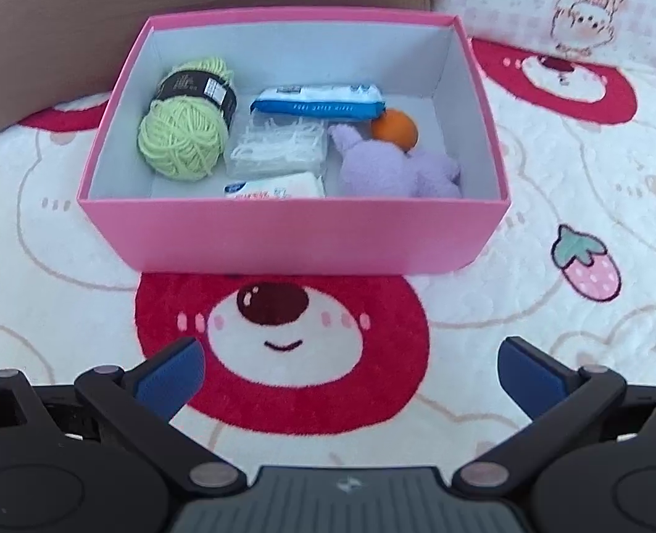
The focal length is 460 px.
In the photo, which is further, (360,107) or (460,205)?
(360,107)

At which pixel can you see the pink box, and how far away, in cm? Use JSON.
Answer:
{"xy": [294, 237], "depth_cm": 30.7}

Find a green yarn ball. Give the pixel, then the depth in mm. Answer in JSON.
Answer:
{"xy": [184, 132], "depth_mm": 340}

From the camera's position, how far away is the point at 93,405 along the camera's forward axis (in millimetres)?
81

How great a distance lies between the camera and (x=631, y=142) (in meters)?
0.43

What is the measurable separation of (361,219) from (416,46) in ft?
0.68

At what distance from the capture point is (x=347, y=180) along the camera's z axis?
1.197ft

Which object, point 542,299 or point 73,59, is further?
point 73,59

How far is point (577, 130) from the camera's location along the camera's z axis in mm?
434

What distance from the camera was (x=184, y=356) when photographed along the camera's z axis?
4.94 inches

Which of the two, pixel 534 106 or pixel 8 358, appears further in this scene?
pixel 534 106

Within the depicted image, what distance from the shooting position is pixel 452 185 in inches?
14.44

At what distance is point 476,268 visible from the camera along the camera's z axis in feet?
1.21

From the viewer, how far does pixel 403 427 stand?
0.31 metres

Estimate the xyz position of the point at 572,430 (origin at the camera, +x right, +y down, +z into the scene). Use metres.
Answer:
(0.043, 0.030, 0.069)

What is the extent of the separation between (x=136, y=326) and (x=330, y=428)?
0.551 feet

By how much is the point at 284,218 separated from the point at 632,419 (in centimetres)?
23.2

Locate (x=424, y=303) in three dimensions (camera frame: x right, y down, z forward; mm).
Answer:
(75, 29, 355)

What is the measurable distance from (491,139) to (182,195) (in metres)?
0.26
